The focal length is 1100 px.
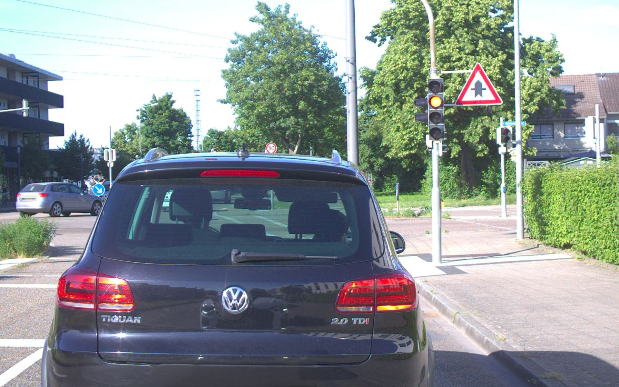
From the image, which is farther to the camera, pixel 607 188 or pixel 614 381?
pixel 607 188

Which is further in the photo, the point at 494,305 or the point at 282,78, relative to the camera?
the point at 282,78

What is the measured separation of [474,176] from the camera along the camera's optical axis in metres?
51.8

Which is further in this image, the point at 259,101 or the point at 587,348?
the point at 259,101

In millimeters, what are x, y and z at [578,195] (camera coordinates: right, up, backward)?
(4758, -112, -19394)

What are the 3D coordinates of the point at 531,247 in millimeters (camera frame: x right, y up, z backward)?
(4470, -1149, -22069)

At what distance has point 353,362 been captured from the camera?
467 centimetres

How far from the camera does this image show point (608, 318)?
36.7 ft

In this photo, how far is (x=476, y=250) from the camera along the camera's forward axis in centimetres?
2211

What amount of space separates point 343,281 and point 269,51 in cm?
6411

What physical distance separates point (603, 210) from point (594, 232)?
2.51 ft

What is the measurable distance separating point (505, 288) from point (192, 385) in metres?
10.2

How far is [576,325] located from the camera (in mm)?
10854

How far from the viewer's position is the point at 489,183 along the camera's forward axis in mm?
52556

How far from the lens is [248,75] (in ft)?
231

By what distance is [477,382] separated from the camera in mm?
8531

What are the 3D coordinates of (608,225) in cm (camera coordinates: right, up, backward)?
(469, -56, -1722)

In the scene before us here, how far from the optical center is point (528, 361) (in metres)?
8.84

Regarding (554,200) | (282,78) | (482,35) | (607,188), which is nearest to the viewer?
(607,188)

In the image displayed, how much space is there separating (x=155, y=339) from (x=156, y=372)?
15cm

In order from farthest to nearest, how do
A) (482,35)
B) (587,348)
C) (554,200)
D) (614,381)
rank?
(482,35), (554,200), (587,348), (614,381)

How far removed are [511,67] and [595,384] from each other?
43126 mm

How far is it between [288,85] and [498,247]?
45.2m
